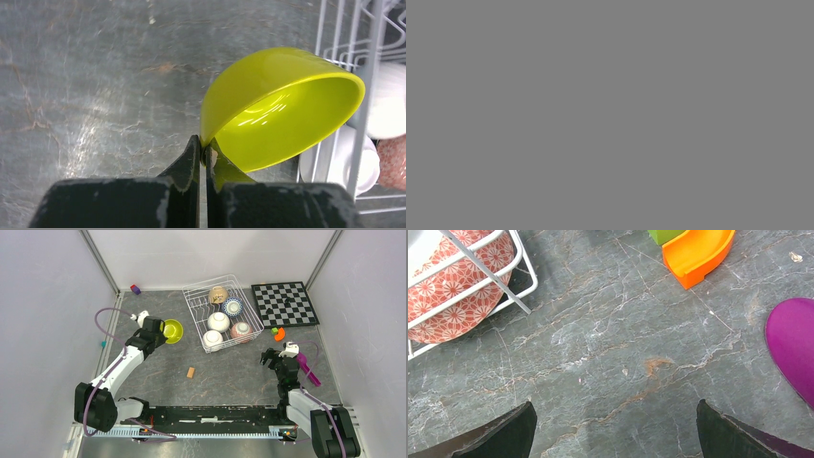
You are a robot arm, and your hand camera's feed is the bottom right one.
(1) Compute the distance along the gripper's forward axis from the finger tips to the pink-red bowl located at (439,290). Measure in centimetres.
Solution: around 7.8 cm
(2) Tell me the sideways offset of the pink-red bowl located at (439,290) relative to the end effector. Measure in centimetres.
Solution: left: 11.5 cm
